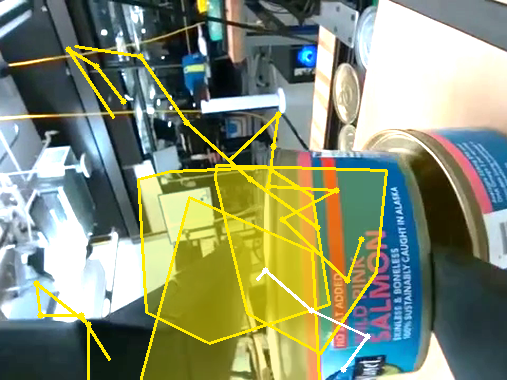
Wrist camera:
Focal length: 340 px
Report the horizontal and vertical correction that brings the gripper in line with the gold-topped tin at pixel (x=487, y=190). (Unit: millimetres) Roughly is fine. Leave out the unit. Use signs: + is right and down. 55, -16
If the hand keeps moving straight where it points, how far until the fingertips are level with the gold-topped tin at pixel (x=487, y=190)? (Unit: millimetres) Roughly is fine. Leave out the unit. 15
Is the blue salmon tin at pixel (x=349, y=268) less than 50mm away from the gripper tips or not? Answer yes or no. yes
